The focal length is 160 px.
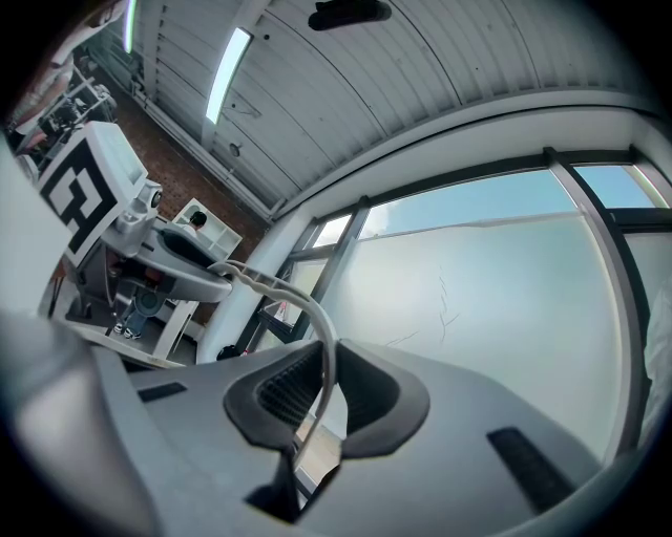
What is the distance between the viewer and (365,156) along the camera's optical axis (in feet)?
4.268

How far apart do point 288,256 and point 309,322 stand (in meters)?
1.137

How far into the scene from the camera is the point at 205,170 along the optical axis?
2.004 metres

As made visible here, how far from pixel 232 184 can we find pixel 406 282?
277.2cm

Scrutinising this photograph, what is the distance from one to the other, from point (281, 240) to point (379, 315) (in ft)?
5.081

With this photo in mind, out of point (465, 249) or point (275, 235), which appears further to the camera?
point (275, 235)

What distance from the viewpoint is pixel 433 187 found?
42.62 inches

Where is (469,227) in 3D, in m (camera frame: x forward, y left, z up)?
(0.722, -0.758, 0.209)

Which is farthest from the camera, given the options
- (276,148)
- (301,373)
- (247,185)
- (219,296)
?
(247,185)

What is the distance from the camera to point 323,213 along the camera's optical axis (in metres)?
2.108

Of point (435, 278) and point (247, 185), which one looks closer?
point (435, 278)

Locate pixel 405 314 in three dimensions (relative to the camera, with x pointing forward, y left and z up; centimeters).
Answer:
(72.3, -34.9, -24.6)

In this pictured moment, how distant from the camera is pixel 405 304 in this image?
0.751 meters

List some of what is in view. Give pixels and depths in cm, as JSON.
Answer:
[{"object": "handle", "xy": [307, 305], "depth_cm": 10.8}]

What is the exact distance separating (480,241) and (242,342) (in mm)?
2176

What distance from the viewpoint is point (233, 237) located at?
7.360 ft

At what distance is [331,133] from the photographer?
1388mm

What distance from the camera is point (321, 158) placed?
1.704 m
